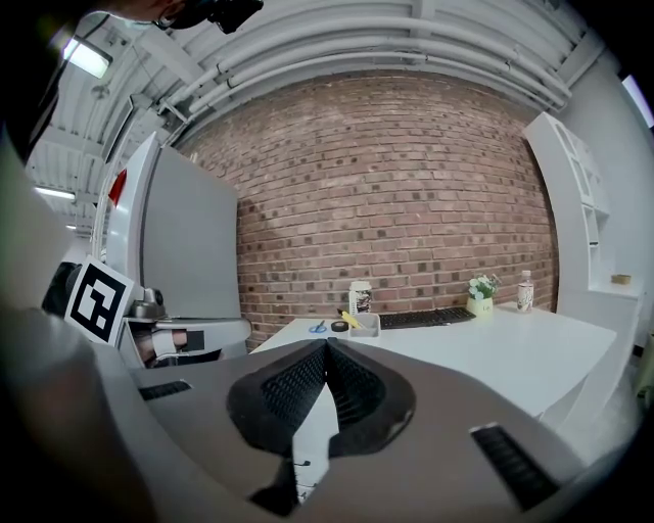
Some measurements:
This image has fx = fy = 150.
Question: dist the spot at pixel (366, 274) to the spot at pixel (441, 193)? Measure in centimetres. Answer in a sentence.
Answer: The segment joining the spot at pixel (366, 274) and the spot at pixel (441, 193) has a length of 56.8 cm.

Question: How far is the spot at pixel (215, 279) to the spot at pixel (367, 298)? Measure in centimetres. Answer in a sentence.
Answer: The direct distance between the spot at pixel (215, 279) and the spot at pixel (367, 298) works out to 68.5 cm.

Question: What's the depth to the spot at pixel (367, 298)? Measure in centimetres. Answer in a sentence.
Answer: The z-distance from the camera to the spot at pixel (367, 298) is 58.5 cm.

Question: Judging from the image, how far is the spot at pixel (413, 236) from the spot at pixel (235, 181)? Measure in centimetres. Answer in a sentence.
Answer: The real-world distance between the spot at pixel (413, 236) and the spot at pixel (235, 181) is approximately 112.2 cm.

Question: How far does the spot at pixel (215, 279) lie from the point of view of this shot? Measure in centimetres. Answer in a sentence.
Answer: The distance from the camera to the spot at pixel (215, 279) comes out to 62.7 cm.

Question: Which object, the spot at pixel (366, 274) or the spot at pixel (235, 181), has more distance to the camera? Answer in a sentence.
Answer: Between the spot at pixel (366, 274) and the spot at pixel (235, 181), the greater distance from the camera belongs to the spot at pixel (235, 181).

